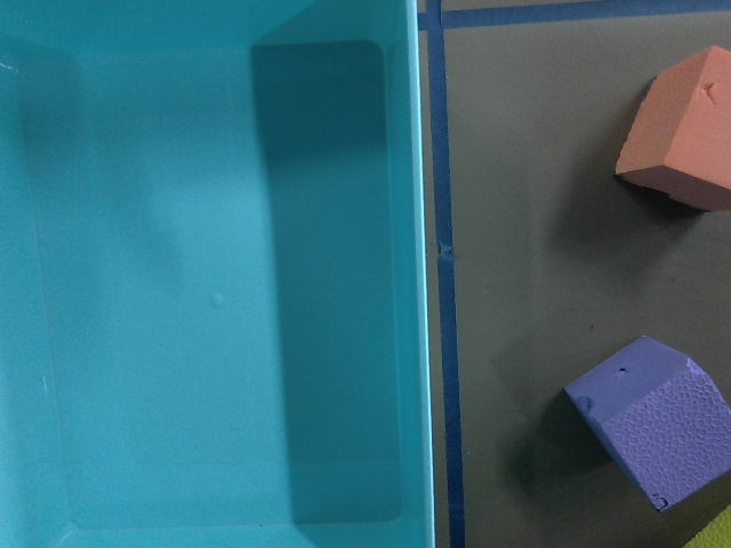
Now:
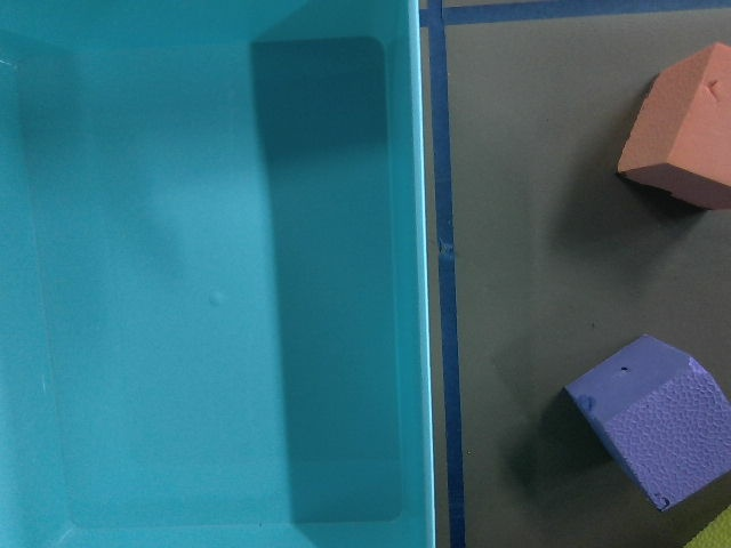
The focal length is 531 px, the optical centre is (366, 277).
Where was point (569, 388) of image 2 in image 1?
[568, 389]
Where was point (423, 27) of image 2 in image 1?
[421, 31]
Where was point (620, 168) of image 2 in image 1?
[618, 170]
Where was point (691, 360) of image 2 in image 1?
[689, 360]
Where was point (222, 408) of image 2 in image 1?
[222, 409]
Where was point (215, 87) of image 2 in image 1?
[215, 90]
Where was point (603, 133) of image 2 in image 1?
[601, 135]
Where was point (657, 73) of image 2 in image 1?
[654, 75]
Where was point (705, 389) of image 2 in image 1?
[703, 390]
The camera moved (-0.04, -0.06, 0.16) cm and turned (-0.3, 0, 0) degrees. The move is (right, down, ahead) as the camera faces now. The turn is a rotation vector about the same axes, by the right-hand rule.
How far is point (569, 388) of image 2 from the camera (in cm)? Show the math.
In image 1: (568, 389)
Lens distortion: small
Corrected for the turn = (568, 389) rotated by (0.3, 0, 0) degrees = (568, 386)
Disparity in y = 386 - 388 = -2 px, too small to triangulate
Estimated depth ≈ 32.9 cm
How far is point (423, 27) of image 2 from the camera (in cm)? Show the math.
In image 1: (421, 31)
Lens distortion: small
Corrected for the turn = (421, 31) rotated by (0.3, 0, 0) degrees = (421, 28)
Disparity in x = 421 - 423 = -2 px, too small to triangulate
Estimated depth ≈ 30.7 cm
